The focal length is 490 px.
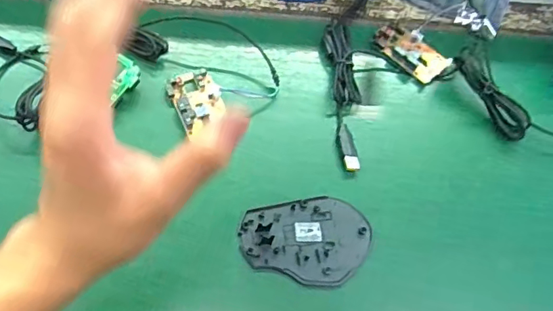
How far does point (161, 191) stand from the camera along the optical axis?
22.7 cm

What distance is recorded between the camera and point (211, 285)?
1.301ft

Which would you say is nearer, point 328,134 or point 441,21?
point 328,134

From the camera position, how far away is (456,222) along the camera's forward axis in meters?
0.457

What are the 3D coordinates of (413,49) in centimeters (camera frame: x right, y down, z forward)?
(14.5, -11.6, 54.9)

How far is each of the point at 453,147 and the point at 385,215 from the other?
0.350 feet

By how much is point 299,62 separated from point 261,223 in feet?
0.620

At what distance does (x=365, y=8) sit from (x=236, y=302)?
359 millimetres

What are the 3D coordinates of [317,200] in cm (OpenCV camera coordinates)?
(3.4, 3.9, 44.2)

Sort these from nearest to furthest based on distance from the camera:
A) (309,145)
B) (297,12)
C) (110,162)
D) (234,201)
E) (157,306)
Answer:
(110,162), (157,306), (234,201), (309,145), (297,12)

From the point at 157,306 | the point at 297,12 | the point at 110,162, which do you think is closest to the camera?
the point at 110,162

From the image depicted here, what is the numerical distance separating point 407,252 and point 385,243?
1.8cm

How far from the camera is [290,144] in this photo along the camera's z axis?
0.467 metres

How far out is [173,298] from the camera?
390 millimetres

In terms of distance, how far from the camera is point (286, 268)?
1.336 feet

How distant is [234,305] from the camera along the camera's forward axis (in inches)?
15.45

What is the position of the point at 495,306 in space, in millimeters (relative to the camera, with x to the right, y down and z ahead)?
(173, 121, 426)

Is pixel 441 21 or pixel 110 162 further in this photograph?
pixel 441 21

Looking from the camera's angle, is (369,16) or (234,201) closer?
(234,201)

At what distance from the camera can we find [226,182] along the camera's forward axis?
43.2 centimetres

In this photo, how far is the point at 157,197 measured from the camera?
227 mm

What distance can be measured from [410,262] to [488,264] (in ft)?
0.230

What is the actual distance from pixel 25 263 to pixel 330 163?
0.295 meters
